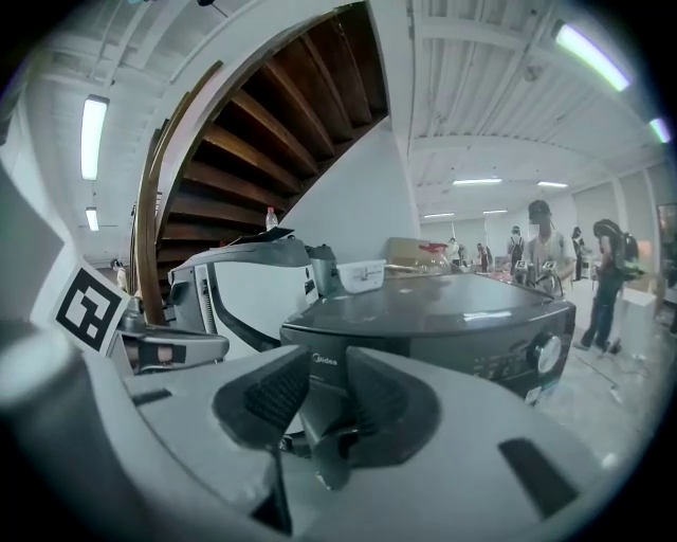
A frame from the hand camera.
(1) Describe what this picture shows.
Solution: A gripper points at a dark Midea appliance with a white-and-dark appliance beside it, with a wooden staircase behind and people in a bright room on the right.
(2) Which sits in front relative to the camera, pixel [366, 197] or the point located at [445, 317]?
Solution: point located at [445, 317]
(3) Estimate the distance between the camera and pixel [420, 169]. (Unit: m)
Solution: 2.50
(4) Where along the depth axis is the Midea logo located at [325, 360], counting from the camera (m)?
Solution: 0.26
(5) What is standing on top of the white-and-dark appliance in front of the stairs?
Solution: a clear bottle
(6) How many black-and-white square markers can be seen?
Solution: one
